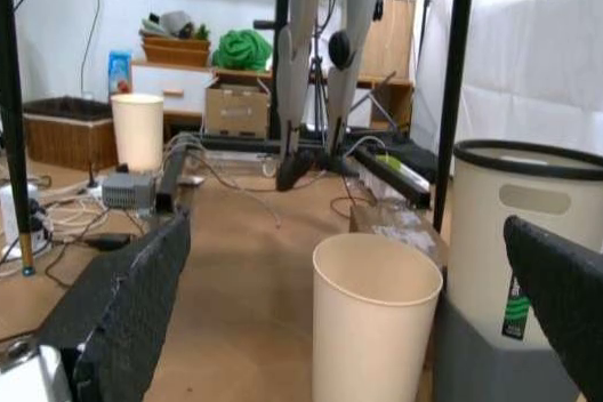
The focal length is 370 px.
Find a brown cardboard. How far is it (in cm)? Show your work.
Location: (236, 109)
Opposite edges: (206, 108), (267, 112)
Size in pixels = √((267 − 206)² + (112 − 108)²) = 61 px
Actual size ≈ 34.4 cm
Distance from the camera = focal length × actual size / size in pixels = 370 × 34.4 / 61 = 208.7 cm
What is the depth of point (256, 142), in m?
1.961
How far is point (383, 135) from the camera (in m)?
2.446
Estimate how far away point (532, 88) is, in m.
1.564
